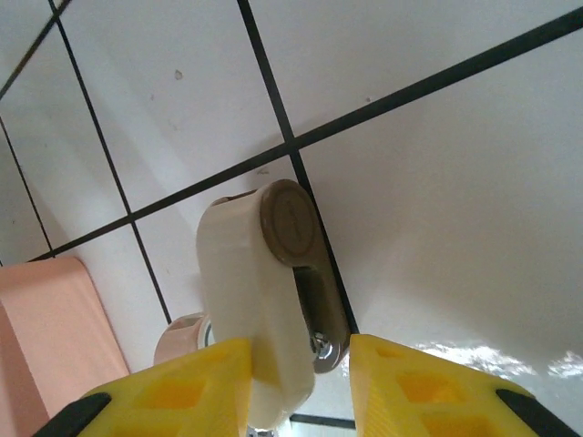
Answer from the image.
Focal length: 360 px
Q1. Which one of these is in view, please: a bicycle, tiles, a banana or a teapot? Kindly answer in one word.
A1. Tiles

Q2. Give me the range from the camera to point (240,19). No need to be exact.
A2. Point (240,19) has a depth from the camera of 4 inches.

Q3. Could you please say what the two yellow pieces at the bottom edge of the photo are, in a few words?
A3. The gripper's fingers

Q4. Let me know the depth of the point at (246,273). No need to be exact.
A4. Along the camera's viewing axis, the point at (246,273) is 4 inches out.

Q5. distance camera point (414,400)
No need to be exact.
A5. Relative to the camera, point (414,400) sits at a depth of 3 inches.

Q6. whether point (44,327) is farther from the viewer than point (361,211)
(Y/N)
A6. Y

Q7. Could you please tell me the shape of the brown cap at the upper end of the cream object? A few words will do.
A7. Round, like a disc

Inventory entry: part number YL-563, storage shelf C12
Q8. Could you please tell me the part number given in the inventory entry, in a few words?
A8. YL-563

